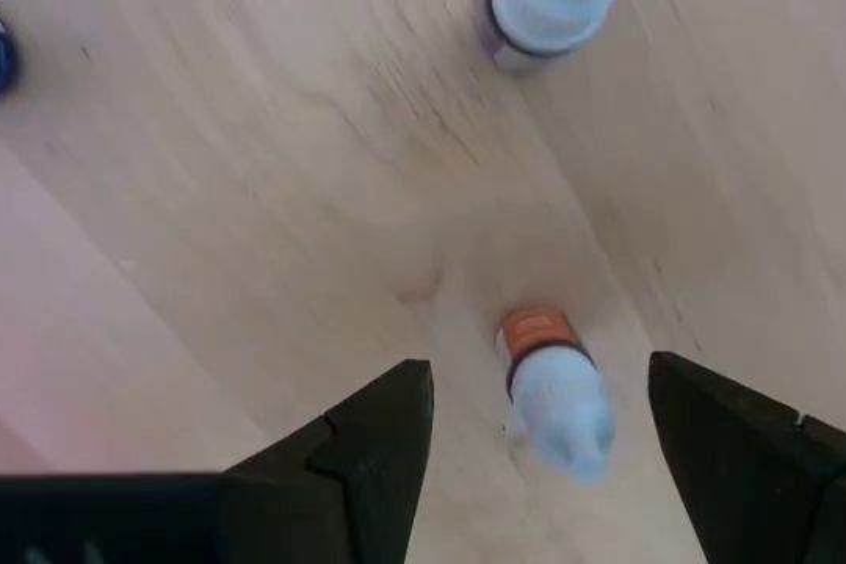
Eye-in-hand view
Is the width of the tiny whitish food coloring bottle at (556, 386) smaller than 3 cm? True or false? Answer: True.
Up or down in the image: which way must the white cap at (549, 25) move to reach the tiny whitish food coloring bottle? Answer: Down.
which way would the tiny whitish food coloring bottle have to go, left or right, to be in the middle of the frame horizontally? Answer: Left.
